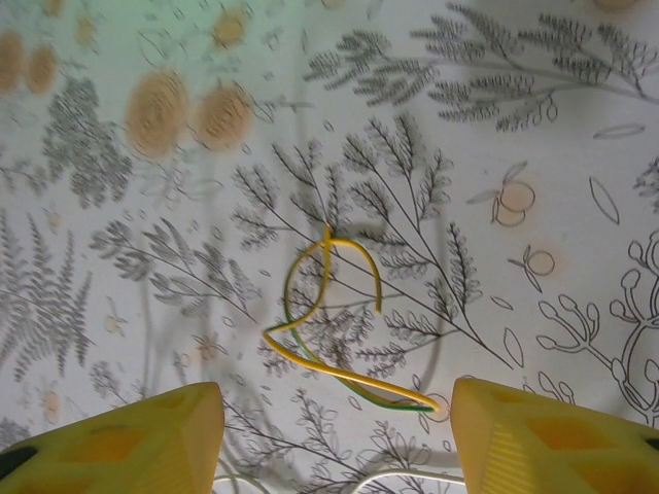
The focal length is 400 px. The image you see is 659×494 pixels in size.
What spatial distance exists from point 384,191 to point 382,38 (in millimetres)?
53

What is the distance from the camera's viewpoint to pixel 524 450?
6.1 cm

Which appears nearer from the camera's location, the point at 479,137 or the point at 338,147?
the point at 479,137

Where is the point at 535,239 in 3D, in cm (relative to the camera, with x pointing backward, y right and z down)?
(-11.5, 5.8, -0.2)

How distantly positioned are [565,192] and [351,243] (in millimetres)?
66

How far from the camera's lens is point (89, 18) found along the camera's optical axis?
0.212 meters

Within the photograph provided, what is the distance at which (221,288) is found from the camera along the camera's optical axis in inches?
6.54

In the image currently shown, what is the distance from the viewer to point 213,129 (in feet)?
0.560

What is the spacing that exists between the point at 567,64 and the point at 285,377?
0.448ft

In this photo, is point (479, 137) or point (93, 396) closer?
point (479, 137)

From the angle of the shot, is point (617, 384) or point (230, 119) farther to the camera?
point (230, 119)

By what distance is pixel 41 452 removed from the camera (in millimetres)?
63

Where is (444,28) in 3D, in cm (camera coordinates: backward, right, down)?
(-12.8, 3.6, -7.0)

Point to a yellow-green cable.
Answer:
(299,342)

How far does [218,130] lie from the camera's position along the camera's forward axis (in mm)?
169

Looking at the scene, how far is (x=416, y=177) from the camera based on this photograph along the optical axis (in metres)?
0.131

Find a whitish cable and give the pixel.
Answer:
(413, 473)

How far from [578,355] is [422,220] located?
5.8 centimetres

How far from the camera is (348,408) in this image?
0.457ft
